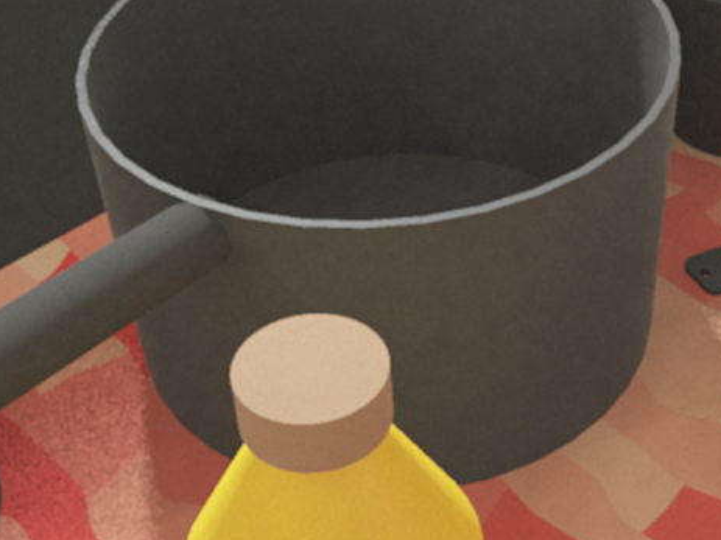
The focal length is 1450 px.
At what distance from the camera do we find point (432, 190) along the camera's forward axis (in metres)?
0.603

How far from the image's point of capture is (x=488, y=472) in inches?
18.90

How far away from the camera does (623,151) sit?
1.401 ft

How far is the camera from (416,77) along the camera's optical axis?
600mm

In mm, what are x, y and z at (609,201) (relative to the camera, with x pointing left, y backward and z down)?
(-75, -435, -21)

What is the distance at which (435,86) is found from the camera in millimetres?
602

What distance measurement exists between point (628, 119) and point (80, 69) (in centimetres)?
20.1

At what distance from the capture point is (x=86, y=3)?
3.243 ft

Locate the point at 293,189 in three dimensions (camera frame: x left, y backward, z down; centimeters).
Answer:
(2.8, -61.0, -3.4)

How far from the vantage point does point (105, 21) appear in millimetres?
506

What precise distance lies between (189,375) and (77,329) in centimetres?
11.1

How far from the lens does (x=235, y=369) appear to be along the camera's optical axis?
0.898 ft

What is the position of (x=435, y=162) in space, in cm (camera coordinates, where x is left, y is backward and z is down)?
(-3.2, -61.8, -4.6)

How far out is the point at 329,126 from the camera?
612mm
